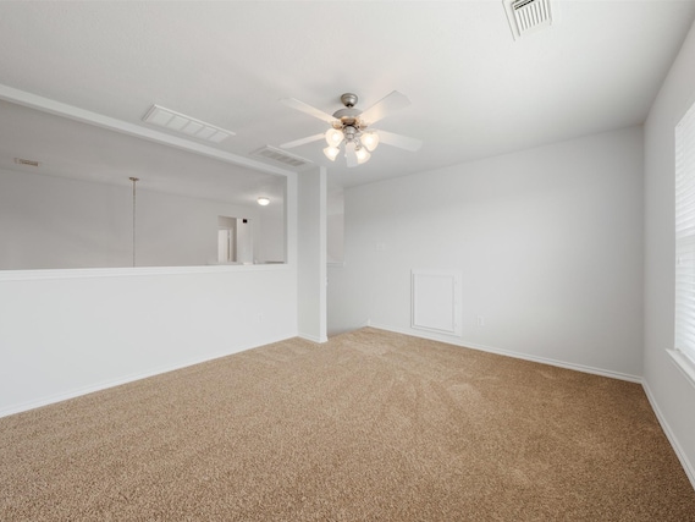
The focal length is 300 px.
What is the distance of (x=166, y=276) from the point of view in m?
3.21

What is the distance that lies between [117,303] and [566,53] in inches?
156

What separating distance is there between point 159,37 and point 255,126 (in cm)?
112

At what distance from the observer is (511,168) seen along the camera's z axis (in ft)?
11.0

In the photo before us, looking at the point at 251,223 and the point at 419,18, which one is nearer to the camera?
the point at 419,18

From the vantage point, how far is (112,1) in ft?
4.85

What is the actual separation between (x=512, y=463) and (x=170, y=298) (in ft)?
10.8

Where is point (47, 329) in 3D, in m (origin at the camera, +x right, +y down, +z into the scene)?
(-2.40, 0.55, 2.53)

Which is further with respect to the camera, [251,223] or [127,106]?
[251,223]

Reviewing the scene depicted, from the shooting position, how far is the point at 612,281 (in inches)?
108

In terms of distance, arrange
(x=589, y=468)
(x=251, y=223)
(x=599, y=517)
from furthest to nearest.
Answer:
(x=251, y=223) → (x=589, y=468) → (x=599, y=517)

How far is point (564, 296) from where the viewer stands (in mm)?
3013

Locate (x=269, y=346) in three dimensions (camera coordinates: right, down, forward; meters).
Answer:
(-0.99, 1.10, 3.89)

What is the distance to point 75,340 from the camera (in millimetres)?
2651

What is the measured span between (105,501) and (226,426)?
0.69 metres

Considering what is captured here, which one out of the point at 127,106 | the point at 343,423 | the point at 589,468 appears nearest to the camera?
the point at 589,468

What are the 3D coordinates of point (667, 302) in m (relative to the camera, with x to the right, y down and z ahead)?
(2.19, 0.28, 1.91)

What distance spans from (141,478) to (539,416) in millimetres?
2521

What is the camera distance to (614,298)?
8.96ft

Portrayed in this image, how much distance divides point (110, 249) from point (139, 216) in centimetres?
75

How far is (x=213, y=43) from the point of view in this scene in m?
1.73

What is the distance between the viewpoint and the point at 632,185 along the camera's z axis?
263cm

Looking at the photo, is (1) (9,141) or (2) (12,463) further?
(1) (9,141)
